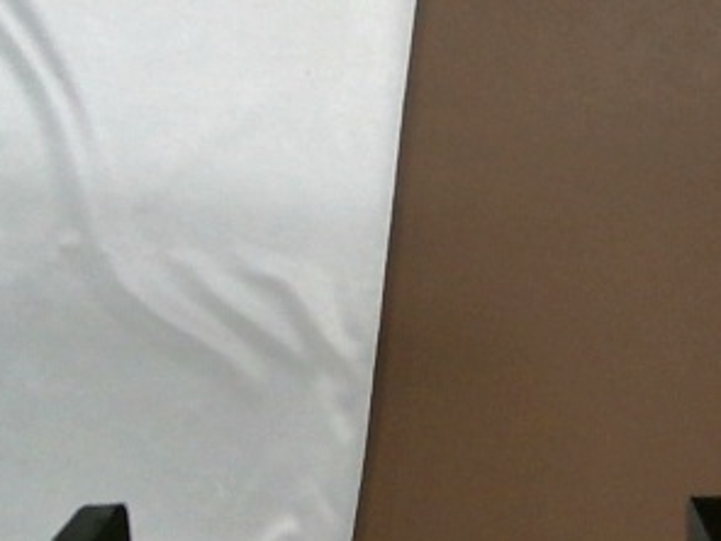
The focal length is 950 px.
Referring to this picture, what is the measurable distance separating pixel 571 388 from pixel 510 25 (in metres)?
0.235

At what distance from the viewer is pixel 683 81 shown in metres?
0.560

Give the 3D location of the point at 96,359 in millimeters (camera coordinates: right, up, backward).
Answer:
(-170, -56, -650)

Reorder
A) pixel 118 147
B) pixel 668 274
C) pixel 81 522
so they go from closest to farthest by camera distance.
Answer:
pixel 81 522 < pixel 668 274 < pixel 118 147

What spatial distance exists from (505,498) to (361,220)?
20.4cm

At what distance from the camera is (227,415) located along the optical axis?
25.34 inches

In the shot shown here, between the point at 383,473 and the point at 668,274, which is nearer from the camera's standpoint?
the point at 668,274

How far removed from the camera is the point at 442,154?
0.592m

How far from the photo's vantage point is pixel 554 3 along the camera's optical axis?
564 mm

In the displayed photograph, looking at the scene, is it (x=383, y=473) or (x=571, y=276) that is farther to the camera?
(x=383, y=473)

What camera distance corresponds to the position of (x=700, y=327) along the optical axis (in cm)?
58.6

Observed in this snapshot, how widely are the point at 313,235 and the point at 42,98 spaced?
0.195 m

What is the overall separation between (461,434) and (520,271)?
114 millimetres

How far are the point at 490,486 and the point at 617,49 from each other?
0.293 meters

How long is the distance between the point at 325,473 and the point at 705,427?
249mm

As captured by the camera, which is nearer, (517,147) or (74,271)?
(517,147)

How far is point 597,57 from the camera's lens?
566mm

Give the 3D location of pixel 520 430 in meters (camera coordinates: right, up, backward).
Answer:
(0.104, -0.103, -0.617)

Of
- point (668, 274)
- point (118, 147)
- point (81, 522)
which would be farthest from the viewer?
point (118, 147)

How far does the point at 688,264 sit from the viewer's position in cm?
58.0

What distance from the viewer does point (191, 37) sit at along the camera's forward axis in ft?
1.976

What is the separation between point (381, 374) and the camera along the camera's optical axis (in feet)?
2.048

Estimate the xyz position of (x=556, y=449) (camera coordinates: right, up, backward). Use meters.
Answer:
(0.128, -0.116, -0.615)
